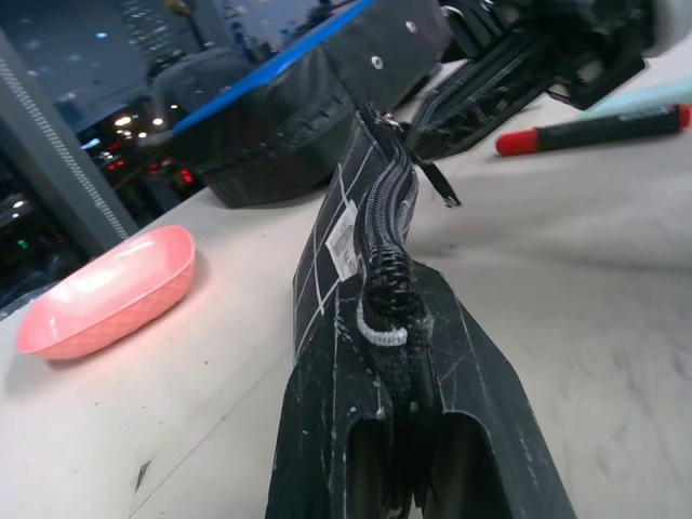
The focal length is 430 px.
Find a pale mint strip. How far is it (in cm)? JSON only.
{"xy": [649, 94], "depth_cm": 32.7}
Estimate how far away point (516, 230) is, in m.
0.258
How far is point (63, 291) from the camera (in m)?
0.393
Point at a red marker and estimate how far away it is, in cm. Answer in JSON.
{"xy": [590, 129], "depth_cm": 31.0}
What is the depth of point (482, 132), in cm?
17.7
